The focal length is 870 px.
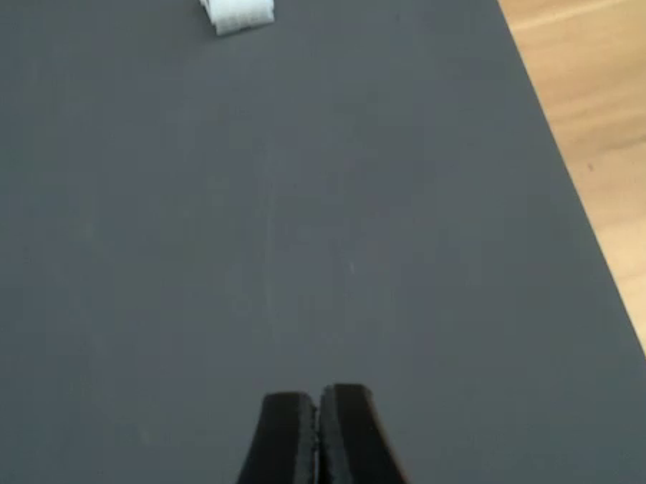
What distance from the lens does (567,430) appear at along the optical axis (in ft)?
0.942

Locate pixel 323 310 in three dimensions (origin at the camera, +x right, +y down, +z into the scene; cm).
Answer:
(0.0, 2.4, 31.0)

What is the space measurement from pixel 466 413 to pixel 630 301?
0.223 ft

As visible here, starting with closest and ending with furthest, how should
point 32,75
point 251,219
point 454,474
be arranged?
point 454,474 → point 251,219 → point 32,75

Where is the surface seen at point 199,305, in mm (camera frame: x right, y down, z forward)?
(-45, 23, 315)

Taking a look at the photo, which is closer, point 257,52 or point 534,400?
point 534,400

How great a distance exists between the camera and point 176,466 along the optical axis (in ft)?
0.965

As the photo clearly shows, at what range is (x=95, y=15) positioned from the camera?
370mm

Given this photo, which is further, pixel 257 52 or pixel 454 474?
pixel 257 52

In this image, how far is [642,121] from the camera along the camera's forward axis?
0.327 m

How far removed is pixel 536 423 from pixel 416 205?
8.6cm

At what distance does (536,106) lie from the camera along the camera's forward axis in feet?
1.091

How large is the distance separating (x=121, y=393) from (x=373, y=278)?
0.098 m

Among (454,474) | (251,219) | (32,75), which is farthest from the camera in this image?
(32,75)

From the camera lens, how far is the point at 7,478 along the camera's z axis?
0.978 ft

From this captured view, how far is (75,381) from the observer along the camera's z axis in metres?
0.309

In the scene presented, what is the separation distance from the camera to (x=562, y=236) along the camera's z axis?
312 mm

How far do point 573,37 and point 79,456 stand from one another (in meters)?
0.241

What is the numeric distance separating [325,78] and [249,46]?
0.118ft

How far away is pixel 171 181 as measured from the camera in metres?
0.336

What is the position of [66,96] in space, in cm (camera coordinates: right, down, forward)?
(-10.6, -6.0, 35.6)

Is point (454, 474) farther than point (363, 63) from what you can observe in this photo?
No

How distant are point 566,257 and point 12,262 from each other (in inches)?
8.05
